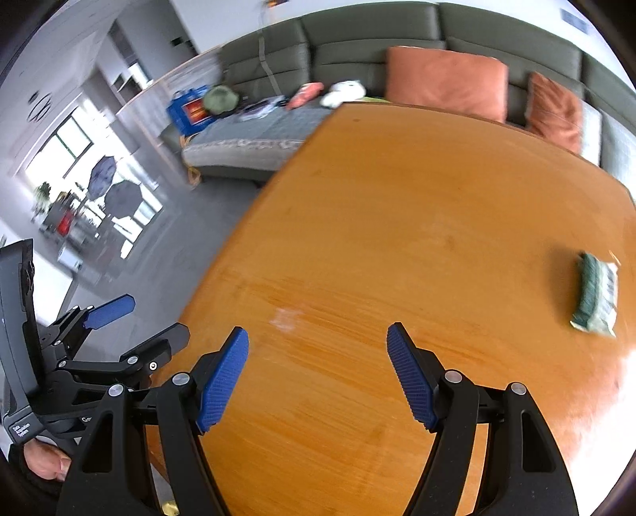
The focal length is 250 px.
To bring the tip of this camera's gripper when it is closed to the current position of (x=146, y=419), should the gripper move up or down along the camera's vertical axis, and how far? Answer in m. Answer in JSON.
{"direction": "down", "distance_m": 0.018}

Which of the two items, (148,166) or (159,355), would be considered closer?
(159,355)

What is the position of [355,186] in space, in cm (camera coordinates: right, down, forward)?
(5.2, -11.0, 31.5)

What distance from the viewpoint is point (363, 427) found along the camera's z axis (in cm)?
17.6

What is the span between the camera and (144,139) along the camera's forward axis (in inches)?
51.62

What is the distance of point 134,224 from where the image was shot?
79.03 inches

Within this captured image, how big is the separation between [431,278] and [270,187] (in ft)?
0.88

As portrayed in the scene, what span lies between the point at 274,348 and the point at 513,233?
0.989 feet

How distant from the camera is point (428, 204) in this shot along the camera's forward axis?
10.65 inches

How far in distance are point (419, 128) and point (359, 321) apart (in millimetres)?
354

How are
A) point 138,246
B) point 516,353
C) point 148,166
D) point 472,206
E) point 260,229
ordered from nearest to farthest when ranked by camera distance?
1. point 516,353
2. point 472,206
3. point 260,229
4. point 138,246
5. point 148,166

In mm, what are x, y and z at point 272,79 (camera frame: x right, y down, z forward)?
(-288, -1185, 1184)

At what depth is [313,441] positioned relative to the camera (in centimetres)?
17.9

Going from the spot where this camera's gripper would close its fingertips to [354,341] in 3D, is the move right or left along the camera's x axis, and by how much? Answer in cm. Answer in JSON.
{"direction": "right", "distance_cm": 3.3}

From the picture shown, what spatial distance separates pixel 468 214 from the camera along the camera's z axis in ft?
0.82

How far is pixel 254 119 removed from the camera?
1.15 meters

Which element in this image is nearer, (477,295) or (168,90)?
(477,295)

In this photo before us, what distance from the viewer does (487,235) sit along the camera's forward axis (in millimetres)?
229

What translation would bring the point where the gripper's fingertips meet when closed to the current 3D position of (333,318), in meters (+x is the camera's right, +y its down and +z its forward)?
(0.014, 0.013, 0.105)

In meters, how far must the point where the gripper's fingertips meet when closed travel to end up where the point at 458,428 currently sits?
0.09

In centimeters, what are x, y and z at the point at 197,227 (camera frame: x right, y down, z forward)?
(-81.9, -27.7, 151.1)

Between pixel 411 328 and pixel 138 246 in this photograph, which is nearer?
pixel 411 328

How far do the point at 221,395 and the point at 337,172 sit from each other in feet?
1.08

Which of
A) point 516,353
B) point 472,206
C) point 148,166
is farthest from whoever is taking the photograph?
point 148,166

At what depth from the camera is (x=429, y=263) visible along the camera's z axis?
0.770ft

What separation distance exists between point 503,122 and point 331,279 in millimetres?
1071

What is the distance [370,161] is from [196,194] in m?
1.80
